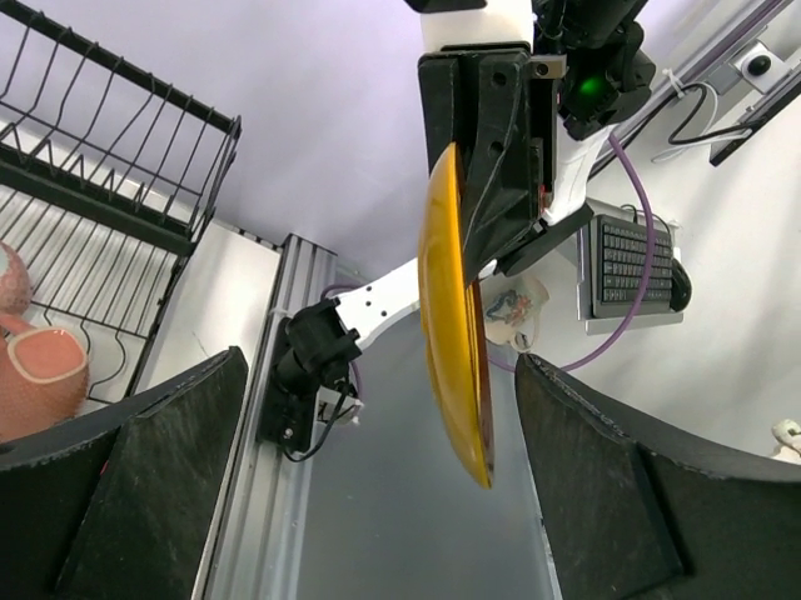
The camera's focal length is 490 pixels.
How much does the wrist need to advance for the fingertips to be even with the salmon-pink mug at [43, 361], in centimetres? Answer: 12.3
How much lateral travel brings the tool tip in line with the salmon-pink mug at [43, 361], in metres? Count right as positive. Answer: -0.277
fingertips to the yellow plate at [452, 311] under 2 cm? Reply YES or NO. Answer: NO.
